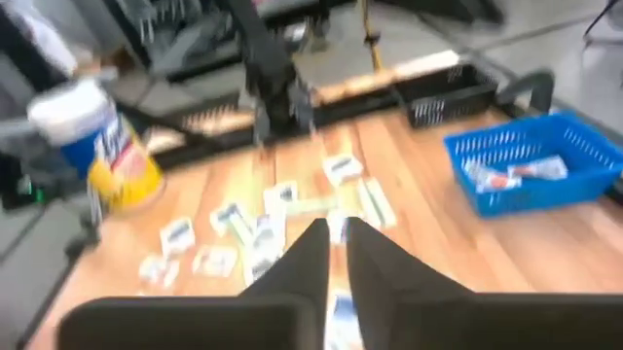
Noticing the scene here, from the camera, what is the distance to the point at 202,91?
10.559 ft

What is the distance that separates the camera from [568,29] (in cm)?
244.8

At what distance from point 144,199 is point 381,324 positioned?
1.888 ft

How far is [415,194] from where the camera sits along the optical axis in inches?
16.69

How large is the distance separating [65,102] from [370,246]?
0.547 m

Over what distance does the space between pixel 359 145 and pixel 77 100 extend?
1.454 feet

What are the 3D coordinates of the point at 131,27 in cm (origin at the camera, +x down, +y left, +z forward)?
(-213.6, 253.4, 447.8)

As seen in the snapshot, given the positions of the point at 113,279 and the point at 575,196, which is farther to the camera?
the point at 113,279

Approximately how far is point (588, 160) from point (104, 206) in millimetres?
741

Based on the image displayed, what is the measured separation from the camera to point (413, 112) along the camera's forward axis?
1.696 feet

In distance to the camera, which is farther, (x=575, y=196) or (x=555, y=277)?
(x=575, y=196)

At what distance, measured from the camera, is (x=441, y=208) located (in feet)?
1.298

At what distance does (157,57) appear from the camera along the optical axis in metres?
4.796

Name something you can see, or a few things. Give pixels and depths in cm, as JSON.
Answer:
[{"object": "blue bin", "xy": [511, 175], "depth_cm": 39.7}]

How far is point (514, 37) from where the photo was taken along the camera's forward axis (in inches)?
102.51

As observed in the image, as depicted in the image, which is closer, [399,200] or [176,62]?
[399,200]

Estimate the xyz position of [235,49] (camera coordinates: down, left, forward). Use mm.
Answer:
(-414, 239, 1020)

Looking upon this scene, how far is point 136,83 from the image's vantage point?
171.02 inches
